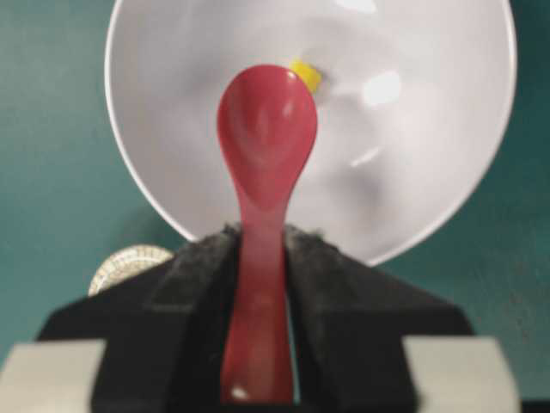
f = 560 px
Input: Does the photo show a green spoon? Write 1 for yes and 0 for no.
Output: 0
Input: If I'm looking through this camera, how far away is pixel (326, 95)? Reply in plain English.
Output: About 25.1cm.
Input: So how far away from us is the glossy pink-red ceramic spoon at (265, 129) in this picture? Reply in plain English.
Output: About 16.1cm.
